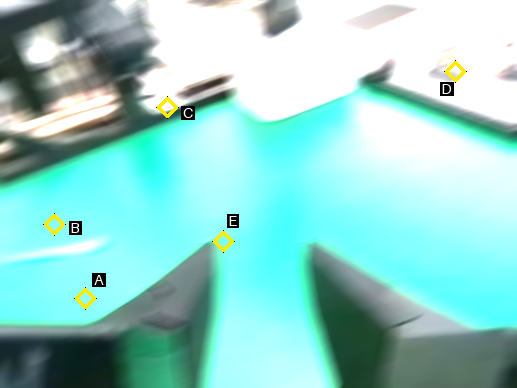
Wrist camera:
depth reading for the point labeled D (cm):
257
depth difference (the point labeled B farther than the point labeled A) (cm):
8
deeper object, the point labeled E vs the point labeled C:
point labeled C
